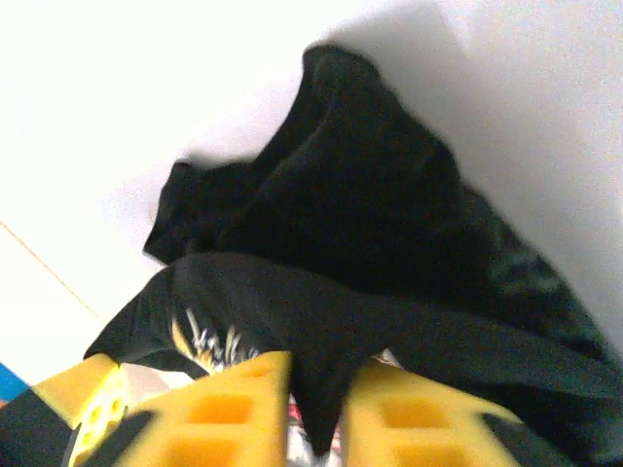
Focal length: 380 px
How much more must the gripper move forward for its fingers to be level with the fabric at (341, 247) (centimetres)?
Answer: 7.7
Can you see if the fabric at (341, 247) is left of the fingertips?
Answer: Nope
